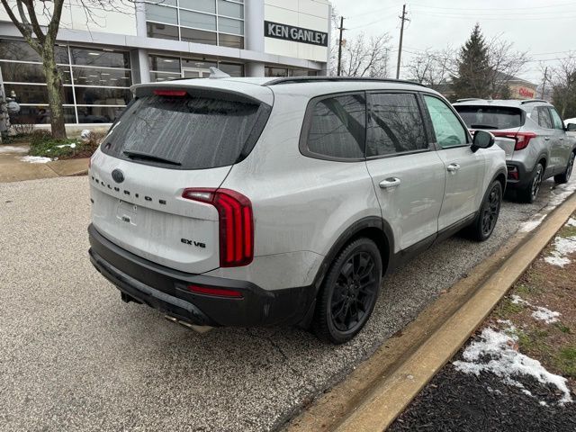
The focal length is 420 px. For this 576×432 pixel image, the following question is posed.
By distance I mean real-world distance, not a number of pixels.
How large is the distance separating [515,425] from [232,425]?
1.48 meters

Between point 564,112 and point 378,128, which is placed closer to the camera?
point 378,128

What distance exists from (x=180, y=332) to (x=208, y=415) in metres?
0.87

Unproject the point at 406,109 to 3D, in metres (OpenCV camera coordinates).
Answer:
(0.96, -0.86, 3.43)

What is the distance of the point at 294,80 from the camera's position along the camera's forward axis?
2.61 meters

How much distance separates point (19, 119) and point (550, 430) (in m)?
17.3

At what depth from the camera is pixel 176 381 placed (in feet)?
8.31

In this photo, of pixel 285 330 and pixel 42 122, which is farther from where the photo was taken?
pixel 42 122

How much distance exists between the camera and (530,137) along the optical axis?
21.2ft

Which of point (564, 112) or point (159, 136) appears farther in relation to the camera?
point (564, 112)

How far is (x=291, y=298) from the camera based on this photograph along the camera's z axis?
2391 millimetres

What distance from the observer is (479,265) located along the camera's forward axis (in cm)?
437

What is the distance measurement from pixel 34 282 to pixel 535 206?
7086 mm

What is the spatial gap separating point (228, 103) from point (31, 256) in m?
3.20

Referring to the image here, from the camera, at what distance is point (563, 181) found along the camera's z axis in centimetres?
892

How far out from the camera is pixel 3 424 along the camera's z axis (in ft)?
7.14

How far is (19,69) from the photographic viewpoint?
14773 mm

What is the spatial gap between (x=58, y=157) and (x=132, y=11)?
8.55m

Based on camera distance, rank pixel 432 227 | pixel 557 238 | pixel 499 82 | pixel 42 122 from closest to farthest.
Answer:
pixel 432 227 < pixel 557 238 < pixel 42 122 < pixel 499 82

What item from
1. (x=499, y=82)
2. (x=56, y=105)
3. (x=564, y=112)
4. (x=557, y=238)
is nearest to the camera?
(x=557, y=238)

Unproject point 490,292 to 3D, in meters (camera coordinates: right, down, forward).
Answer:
(1.68, 0.64, 3.52)

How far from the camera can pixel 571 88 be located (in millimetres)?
39469

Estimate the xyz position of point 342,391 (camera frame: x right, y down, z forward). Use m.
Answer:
(0.32, 1.03, 2.49)
